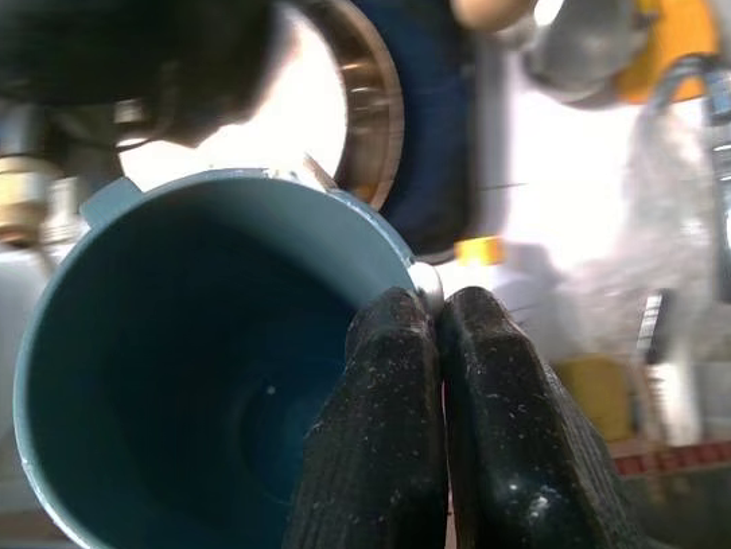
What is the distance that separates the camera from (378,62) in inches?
18.67

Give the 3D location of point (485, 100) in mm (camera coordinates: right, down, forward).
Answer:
(123, -178, 550)

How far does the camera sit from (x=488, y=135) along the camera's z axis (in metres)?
0.553

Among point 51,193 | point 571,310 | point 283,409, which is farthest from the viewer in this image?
point 571,310

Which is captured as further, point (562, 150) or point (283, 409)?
point (562, 150)

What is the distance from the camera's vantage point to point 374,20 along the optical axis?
0.483 meters

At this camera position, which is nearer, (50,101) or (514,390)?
(514,390)

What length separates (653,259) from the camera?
1.538 feet

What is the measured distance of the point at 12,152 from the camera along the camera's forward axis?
37.8 centimetres

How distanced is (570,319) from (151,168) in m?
0.426

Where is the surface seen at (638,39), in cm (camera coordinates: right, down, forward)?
(26.0, -22.4, 50.4)

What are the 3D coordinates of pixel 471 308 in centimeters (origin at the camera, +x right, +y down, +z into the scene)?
(1.7, 0.6, 8.8)

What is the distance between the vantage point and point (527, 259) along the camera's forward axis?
56.4 centimetres

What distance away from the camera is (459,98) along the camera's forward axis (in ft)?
1.644

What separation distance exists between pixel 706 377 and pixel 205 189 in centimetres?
55.1

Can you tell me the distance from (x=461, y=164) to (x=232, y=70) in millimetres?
218

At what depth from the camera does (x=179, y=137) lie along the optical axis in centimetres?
49.0

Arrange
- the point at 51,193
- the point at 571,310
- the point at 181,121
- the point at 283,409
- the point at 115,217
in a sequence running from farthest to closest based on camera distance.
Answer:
the point at 571,310
the point at 181,121
the point at 51,193
the point at 283,409
the point at 115,217

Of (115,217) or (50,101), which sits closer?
(115,217)

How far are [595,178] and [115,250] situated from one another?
53.4cm

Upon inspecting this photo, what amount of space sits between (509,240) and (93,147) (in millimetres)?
410

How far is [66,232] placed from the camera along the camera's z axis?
14.84 inches
